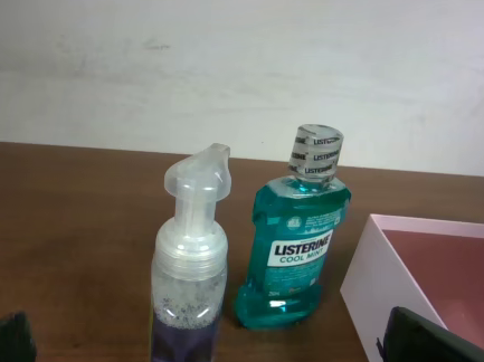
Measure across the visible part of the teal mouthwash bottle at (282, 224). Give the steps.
Actual span ~ 6.1 cm
Endpoints: (253, 216), (329, 239)
Span in the image = sqrt((329 - 253)**2 + (239 - 216)**2) = 79 px
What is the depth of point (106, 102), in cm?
57.3
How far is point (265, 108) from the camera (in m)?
0.593
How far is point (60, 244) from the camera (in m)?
0.388
